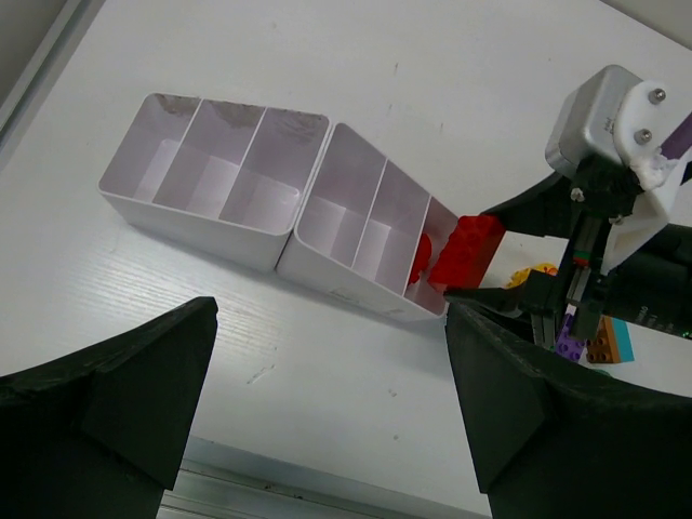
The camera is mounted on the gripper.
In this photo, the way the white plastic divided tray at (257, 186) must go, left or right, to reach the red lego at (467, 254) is right.
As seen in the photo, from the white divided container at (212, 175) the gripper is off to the right.
